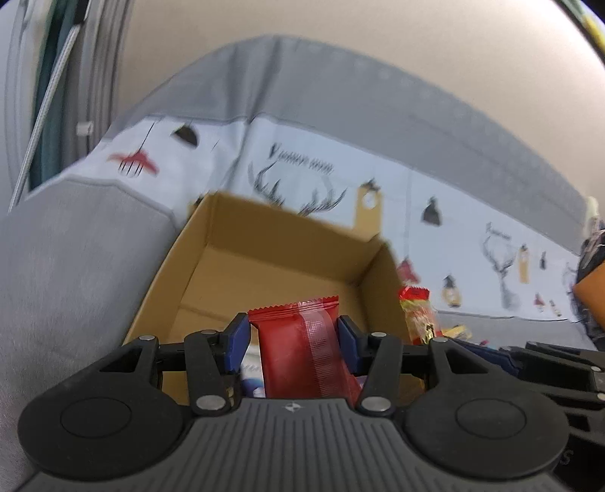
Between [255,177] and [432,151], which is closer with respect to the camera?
[255,177]

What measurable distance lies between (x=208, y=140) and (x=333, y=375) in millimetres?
482

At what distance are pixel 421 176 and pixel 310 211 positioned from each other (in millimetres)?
289

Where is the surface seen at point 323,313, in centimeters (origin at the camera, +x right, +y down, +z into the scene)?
(1.3, 3.1, 14.2)

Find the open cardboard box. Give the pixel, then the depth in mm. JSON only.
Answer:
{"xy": [265, 261], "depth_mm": 448}

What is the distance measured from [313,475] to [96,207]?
30.3 cm

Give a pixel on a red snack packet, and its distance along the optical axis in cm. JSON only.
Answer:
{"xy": [303, 352], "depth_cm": 13.0}

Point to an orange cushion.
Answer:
(592,295)

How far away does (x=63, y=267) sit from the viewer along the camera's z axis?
17.4cm

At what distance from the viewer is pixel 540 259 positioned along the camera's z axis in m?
0.712

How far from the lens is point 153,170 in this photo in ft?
1.101

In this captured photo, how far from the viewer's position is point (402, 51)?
2.008 feet

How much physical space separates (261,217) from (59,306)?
0.969ft

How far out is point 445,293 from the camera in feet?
1.830

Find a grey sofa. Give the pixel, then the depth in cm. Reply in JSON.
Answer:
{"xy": [76, 273], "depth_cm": 18.1}

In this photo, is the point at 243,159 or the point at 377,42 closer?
the point at 243,159

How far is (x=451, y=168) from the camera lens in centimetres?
60.8

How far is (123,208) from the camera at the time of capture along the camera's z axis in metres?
0.263

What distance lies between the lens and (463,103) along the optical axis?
1.956 feet

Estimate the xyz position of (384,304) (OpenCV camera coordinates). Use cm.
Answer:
(12.2, 7.0, 37.7)

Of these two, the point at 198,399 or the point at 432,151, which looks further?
the point at 432,151
